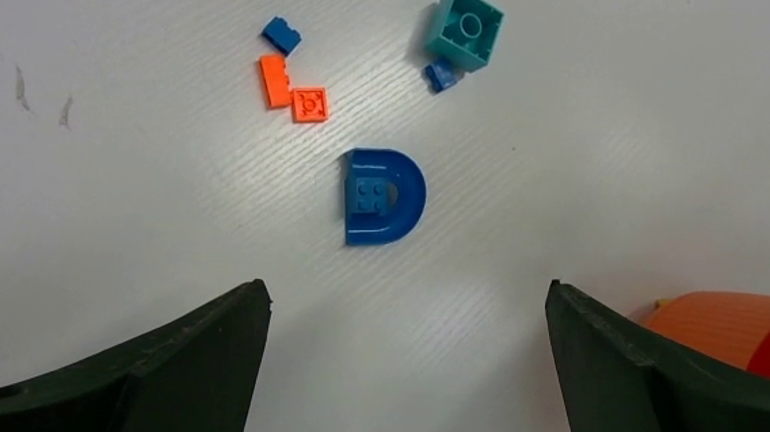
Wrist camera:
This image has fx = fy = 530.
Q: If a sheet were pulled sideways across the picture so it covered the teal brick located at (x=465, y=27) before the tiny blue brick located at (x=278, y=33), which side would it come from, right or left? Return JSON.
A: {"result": "right"}
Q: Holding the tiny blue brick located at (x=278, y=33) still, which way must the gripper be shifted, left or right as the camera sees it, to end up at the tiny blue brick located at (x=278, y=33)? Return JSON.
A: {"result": "left"}
